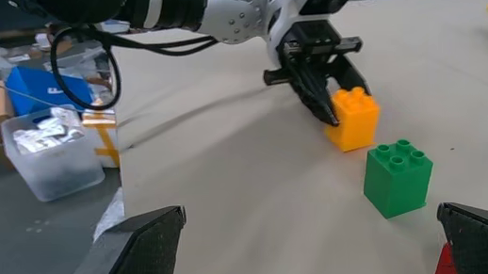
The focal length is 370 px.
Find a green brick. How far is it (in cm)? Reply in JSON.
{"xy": [398, 169], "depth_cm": 23.9}
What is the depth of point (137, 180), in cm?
31.7
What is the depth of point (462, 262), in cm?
9.3
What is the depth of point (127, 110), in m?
0.417
